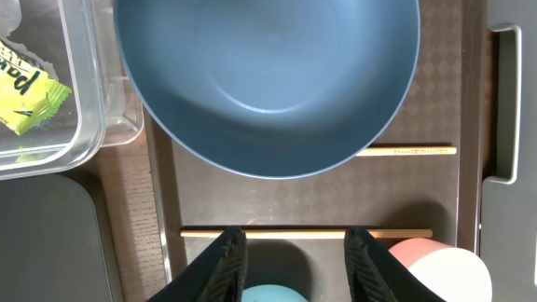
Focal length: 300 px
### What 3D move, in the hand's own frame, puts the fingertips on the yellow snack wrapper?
left: 15.1 cm, up: 1.7 cm and forward: 9.4 cm

